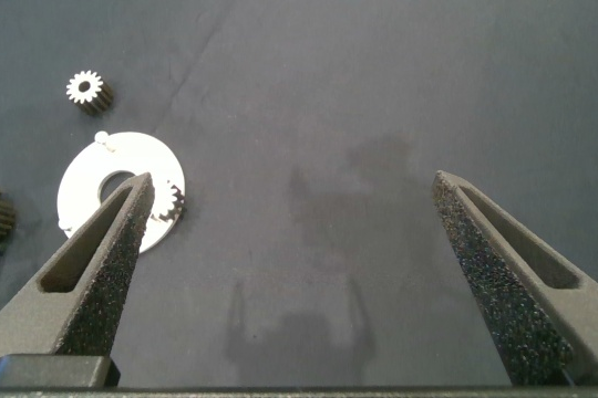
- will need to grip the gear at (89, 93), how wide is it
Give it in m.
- The span of the gear at (89, 93) from edge to edge is 0.048 m.
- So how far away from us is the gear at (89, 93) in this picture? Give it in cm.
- The gear at (89, 93) lies at roughly 40.4 cm from the camera.
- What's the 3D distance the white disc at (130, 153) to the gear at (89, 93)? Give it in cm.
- The gear at (89, 93) lies at a distance from the white disc at (130, 153) of about 8.6 cm.
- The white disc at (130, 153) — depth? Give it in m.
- The white disc at (130, 153) has a depth from the camera of 0.393 m.
